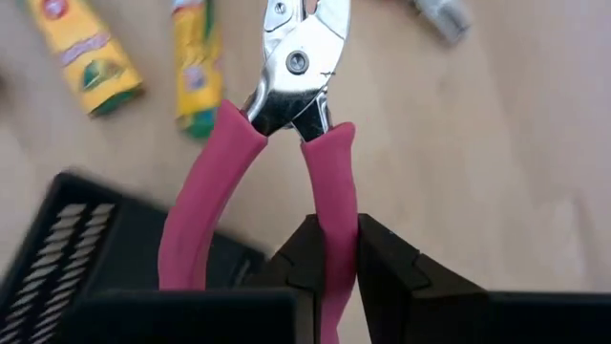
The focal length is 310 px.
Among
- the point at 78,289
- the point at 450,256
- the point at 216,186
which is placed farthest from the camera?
the point at 450,256

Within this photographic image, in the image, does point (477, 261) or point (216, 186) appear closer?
point (216, 186)

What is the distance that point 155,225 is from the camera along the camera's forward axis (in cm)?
20.0

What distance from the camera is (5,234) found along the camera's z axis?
0.626 feet

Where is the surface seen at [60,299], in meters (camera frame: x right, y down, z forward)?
(-0.144, 0.074, 0.178)

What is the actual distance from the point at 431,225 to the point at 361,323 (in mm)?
84

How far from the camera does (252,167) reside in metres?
0.21

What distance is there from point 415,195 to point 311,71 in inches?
6.33

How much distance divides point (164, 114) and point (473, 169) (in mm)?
223

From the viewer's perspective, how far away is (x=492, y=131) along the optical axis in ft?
0.76

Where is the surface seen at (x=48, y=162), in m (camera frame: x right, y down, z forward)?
(-0.166, -0.006, 0.196)

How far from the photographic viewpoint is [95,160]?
199mm

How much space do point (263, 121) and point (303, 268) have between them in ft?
0.14

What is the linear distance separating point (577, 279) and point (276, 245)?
0.753ft

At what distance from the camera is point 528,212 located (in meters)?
0.23

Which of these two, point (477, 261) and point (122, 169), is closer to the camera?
point (122, 169)

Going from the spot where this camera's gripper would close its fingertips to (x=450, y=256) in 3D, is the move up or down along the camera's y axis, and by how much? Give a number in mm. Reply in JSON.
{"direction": "down", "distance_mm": 43}

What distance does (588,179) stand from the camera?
0.783 feet

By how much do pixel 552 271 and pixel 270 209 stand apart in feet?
0.71

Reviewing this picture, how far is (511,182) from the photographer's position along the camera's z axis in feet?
0.76

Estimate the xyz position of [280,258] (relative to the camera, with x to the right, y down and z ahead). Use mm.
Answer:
(-6, 20, 71)

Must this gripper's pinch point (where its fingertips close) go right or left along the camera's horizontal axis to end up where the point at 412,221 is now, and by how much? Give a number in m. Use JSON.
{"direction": "right", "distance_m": 0.065}

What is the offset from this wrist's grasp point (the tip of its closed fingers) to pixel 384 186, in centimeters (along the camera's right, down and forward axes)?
(4.4, -0.8, 11.1)

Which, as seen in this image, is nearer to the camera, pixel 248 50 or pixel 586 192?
pixel 248 50

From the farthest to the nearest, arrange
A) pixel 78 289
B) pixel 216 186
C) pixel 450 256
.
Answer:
pixel 450 256 > pixel 78 289 > pixel 216 186

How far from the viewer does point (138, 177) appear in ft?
0.66

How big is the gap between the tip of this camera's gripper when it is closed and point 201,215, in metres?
0.05
